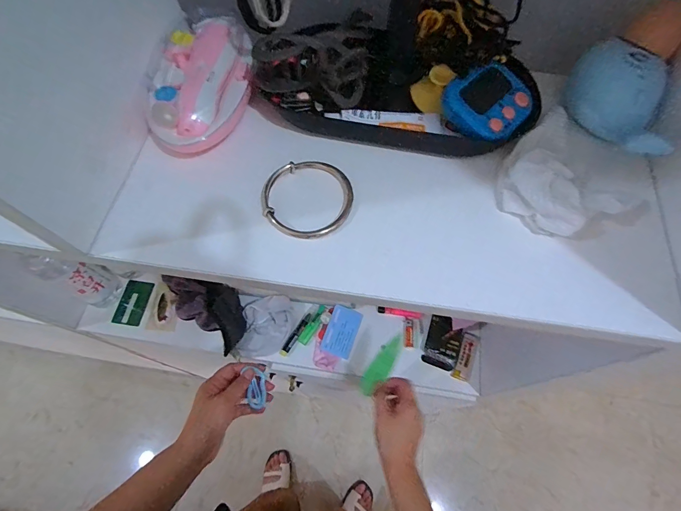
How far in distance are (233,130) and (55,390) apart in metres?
1.536

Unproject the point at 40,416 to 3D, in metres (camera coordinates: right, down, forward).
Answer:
(-1.085, 0.584, 1.314)

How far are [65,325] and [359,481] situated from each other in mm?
1017

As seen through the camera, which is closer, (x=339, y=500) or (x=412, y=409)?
(x=412, y=409)

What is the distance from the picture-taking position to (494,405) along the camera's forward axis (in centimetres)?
131.1

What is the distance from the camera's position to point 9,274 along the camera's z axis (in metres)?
0.522

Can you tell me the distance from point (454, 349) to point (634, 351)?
3.872 ft

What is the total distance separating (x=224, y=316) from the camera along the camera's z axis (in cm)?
64.6

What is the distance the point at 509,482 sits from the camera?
1.238m

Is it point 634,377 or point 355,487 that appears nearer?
point 355,487

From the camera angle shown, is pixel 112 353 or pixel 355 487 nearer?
pixel 355 487

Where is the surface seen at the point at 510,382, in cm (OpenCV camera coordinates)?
(62.1, 46.1, 132.4)

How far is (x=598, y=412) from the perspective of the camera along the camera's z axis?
1.333 metres

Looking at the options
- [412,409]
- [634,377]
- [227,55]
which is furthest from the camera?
[634,377]

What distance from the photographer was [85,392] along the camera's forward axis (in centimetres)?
134.9

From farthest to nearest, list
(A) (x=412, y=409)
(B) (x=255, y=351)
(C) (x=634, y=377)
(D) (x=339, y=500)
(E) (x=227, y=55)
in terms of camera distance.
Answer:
(C) (x=634, y=377) > (D) (x=339, y=500) > (B) (x=255, y=351) > (A) (x=412, y=409) > (E) (x=227, y=55)

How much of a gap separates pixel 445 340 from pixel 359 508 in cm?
87.3

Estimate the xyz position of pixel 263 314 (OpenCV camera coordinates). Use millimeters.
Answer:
(-139, 107, 658)

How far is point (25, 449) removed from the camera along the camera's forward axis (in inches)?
50.46

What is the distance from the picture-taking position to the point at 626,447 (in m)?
1.298

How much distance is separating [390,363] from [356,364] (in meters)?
0.104

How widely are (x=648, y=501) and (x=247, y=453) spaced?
138.9cm

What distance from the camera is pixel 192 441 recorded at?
41.3 cm
